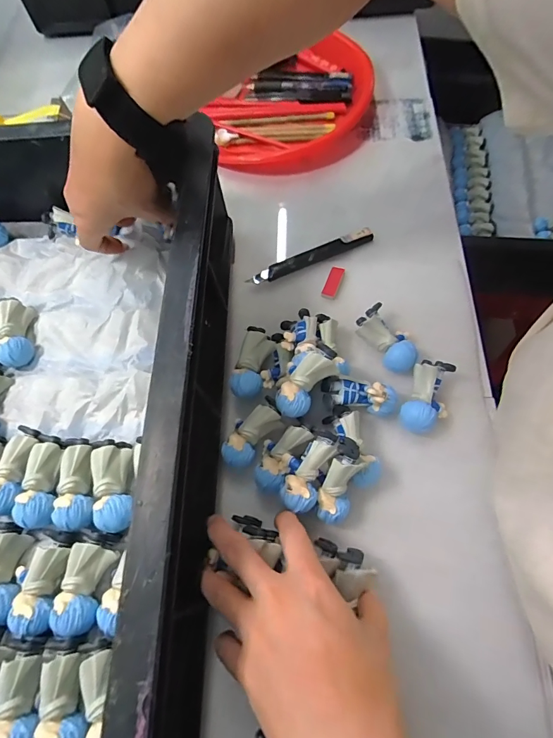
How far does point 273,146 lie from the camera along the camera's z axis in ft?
1.561

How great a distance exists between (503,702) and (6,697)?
31.2 cm

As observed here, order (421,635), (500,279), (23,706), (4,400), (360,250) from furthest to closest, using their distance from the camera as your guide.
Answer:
1. (500,279)
2. (360,250)
3. (4,400)
4. (421,635)
5. (23,706)

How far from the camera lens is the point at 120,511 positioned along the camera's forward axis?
0.268 m

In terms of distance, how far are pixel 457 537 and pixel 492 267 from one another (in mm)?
453

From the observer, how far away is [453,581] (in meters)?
0.299

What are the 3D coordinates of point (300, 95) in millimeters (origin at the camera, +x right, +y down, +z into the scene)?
(31, -347, 514)

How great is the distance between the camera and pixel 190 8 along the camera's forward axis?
20.2 centimetres

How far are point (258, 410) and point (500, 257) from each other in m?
0.476

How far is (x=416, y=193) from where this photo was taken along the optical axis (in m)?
0.452

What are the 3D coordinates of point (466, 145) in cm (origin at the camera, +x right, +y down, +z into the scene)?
(35.6, -41.9, 75.6)

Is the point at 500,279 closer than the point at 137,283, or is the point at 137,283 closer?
the point at 137,283

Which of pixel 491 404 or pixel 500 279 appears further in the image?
pixel 500 279

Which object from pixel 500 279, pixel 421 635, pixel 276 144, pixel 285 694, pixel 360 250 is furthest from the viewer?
pixel 500 279

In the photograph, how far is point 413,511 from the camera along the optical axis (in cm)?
31.6

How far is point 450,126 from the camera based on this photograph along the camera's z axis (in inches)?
30.25

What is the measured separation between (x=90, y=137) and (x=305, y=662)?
31.2cm

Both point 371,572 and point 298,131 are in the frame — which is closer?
point 371,572

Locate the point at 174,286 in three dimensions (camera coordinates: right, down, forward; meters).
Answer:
(-0.066, -0.053, 0.260)

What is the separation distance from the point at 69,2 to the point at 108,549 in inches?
28.43

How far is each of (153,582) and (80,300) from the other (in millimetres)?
270

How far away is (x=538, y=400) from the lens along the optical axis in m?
0.244

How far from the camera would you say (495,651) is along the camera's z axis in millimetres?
281
